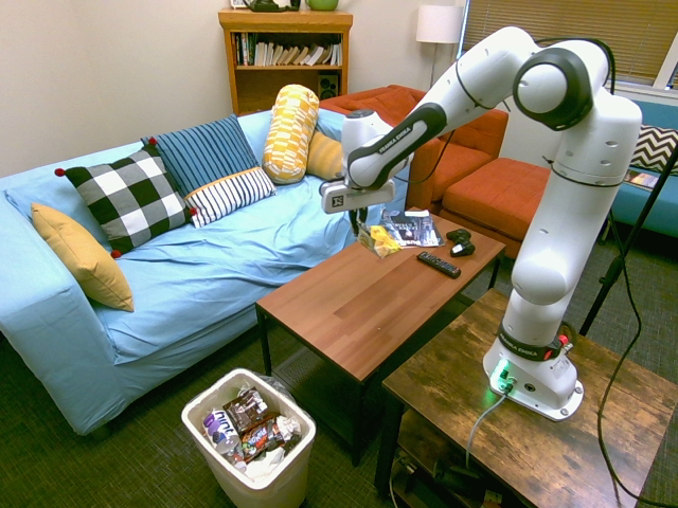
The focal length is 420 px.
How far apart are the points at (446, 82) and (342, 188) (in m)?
0.385
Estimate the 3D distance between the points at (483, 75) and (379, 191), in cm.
44.6
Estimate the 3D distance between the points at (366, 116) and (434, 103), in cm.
21.6
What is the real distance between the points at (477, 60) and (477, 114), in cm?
10.5
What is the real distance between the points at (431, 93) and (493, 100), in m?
0.111
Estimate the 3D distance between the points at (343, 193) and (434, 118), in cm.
35.6
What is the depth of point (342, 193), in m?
1.077
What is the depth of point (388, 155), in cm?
85.4
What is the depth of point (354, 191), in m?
1.076
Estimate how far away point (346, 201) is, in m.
1.097
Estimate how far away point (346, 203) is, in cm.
110.1
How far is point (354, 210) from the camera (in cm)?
113.0
